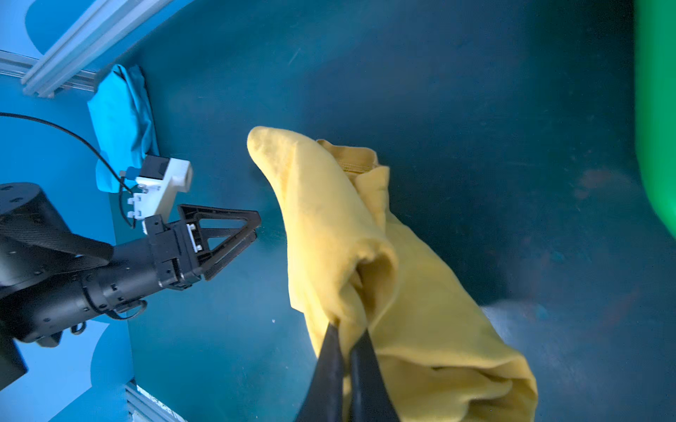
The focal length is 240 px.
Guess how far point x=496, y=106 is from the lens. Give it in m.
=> 0.19 m from the camera.
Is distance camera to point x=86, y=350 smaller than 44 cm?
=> no
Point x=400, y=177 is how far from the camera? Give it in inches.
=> Approximately 9 in.
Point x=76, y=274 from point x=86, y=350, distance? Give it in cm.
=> They're about 56 cm apart.
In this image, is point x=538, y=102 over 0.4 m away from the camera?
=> no
